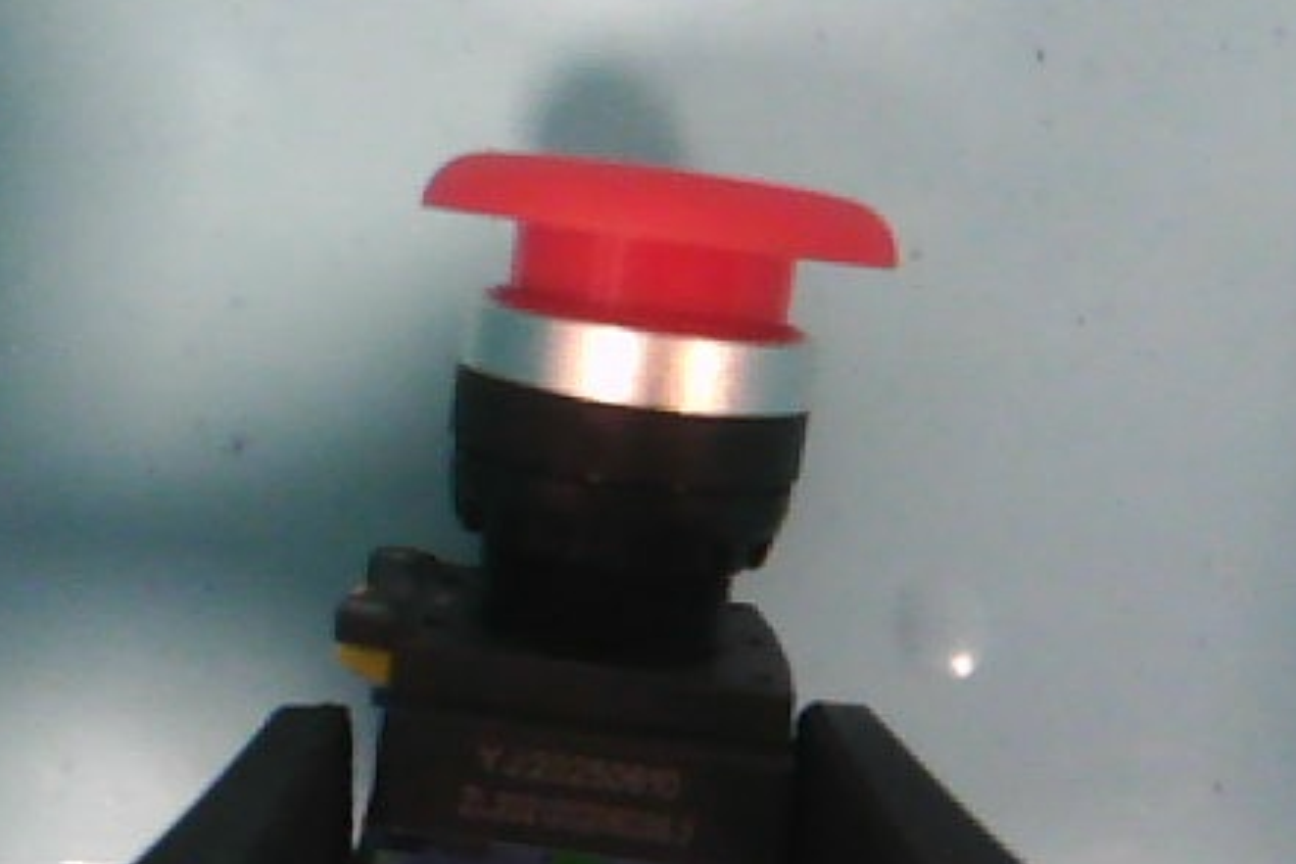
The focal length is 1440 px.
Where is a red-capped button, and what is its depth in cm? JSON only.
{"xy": [624, 245], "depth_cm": 11.4}
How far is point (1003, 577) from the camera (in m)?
0.156
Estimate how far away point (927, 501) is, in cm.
15.6
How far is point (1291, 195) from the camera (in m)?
0.155
